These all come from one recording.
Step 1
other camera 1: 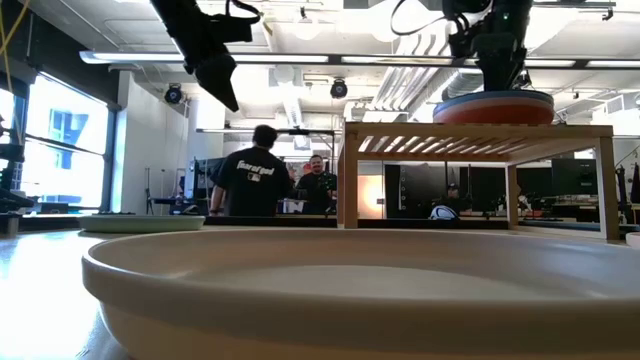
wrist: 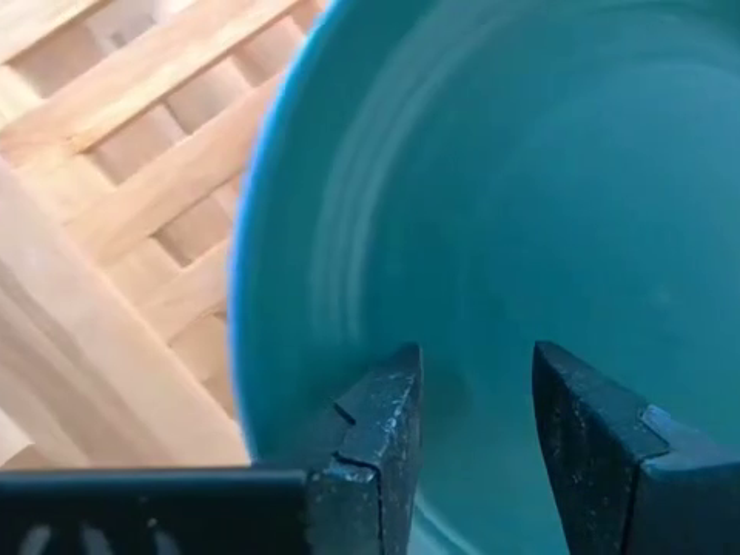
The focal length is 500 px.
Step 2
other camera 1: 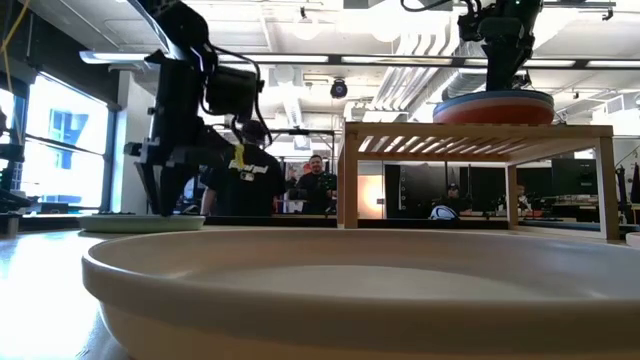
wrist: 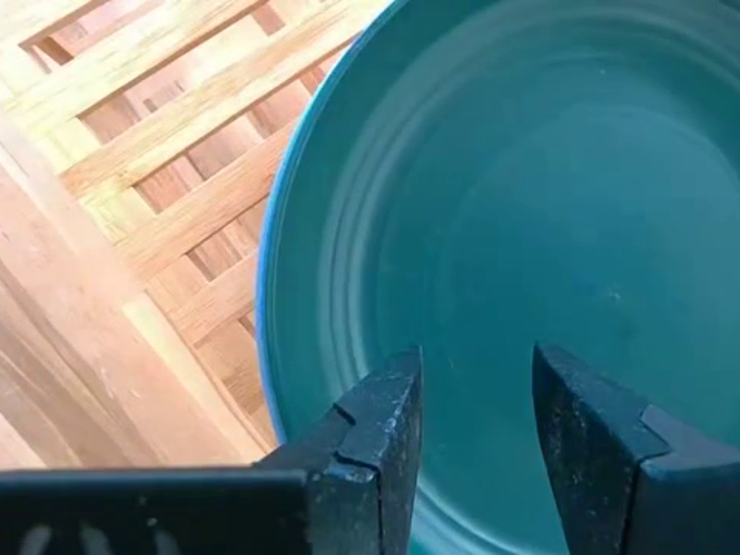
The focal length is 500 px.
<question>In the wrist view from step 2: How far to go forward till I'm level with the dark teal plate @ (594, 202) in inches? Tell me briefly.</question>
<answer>Roughly 2.0 inches.</answer>
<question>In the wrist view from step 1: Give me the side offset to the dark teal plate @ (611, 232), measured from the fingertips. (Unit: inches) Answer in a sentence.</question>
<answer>That's 1.3 inches to the right.</answer>
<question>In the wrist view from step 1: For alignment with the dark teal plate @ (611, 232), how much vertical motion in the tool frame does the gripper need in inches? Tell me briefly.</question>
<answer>Just 0.9 inches up.</answer>
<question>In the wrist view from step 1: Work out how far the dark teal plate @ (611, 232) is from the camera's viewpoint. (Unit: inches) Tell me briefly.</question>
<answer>About 5.0 inches.</answer>
